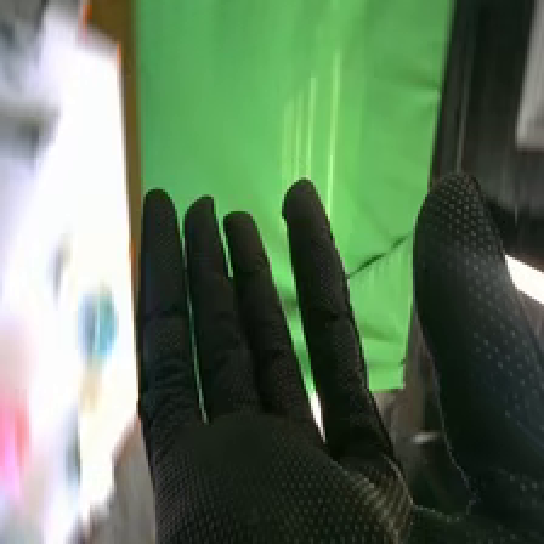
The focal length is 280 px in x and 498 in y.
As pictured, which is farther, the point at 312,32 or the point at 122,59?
the point at 312,32

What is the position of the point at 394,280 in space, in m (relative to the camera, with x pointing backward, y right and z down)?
(-1.409, 0.618, 0.030)

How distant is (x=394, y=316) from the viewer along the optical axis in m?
1.427

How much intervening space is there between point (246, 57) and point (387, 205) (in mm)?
784

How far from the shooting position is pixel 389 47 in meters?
1.240

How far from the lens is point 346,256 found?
138.1 centimetres

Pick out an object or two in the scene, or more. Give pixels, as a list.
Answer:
- blurred blue flower (98,326)

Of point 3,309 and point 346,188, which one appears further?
point 346,188

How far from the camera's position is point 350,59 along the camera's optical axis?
124.5 centimetres

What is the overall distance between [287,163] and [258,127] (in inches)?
6.56

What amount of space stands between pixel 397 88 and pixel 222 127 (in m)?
0.822

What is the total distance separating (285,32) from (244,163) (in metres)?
0.374

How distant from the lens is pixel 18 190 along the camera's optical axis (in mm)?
226

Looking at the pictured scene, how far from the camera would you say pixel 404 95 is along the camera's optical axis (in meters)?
1.283

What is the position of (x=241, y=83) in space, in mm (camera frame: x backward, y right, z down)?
(-1239, -149, -474)

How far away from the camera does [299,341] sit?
4.558ft

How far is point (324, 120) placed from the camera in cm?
128.9
